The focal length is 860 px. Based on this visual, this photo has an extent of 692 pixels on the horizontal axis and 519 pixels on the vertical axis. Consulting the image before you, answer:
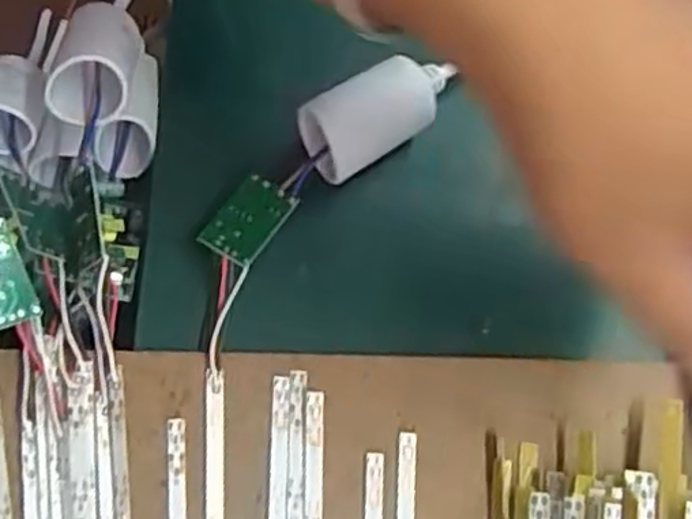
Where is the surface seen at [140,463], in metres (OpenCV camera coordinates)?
(-0.071, 0.070, 0.283)

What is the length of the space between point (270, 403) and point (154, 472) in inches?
1.82

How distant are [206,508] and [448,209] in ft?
0.472

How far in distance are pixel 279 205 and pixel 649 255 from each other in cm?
14.0

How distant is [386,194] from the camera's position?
32.6 centimetres

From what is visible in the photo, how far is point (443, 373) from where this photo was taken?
0.305 metres

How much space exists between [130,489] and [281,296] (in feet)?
0.284

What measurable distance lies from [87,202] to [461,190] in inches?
5.51

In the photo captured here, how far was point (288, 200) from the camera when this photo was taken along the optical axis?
307mm

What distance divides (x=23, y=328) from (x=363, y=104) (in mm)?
140

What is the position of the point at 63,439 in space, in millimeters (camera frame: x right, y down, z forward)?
(-96, 61, 279)

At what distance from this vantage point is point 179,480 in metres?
0.285

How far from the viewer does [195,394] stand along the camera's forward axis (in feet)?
0.960

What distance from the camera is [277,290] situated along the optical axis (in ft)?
1.016

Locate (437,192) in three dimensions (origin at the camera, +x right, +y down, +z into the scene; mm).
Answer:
(33, -25, 333)

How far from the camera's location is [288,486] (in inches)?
11.35

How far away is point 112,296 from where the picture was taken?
0.991ft

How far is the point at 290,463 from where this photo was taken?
0.290 meters
